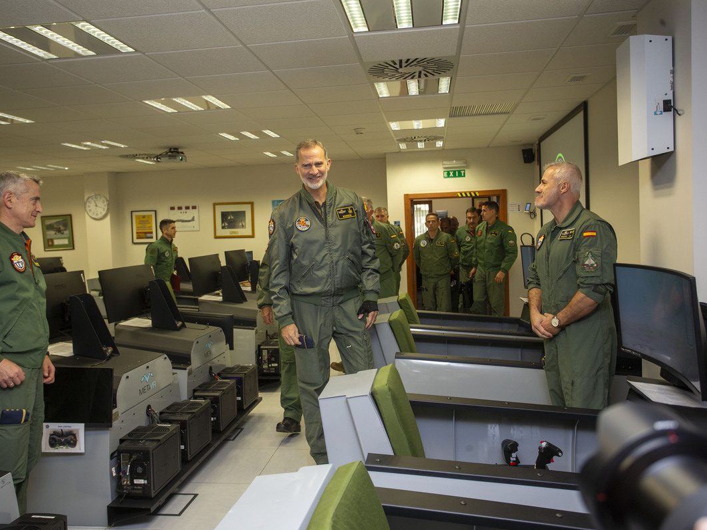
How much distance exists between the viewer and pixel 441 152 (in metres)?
8.31

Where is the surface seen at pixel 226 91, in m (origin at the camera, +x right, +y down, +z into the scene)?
(-1.17, -1.59, 4.47)

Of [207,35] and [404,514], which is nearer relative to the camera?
[404,514]

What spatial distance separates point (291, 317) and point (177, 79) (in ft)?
8.89

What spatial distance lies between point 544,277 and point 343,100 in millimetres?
3223

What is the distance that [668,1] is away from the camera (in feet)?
8.64

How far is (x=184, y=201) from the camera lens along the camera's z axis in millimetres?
9759

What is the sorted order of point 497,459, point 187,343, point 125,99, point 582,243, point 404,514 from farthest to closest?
point 125,99 > point 187,343 > point 582,243 > point 497,459 > point 404,514

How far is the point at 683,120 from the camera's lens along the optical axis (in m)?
2.46

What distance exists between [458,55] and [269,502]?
12.2ft

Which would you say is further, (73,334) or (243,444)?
(243,444)

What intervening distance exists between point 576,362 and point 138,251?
957 cm

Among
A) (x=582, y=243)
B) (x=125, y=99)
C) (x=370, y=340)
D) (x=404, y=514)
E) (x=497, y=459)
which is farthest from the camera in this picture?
(x=125, y=99)

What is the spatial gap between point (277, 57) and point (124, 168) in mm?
6736

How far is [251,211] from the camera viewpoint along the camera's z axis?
374 inches

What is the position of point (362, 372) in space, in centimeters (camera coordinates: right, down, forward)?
(3, 34, 157)

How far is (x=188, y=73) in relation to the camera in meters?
3.93

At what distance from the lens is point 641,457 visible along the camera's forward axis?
32 centimetres

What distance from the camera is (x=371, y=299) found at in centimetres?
258

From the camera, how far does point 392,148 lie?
26.2 ft

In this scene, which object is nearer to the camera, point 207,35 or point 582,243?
point 582,243

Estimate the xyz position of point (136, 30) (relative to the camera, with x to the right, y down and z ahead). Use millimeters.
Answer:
(-1380, -1493, 3083)

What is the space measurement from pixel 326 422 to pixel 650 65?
2.42 m
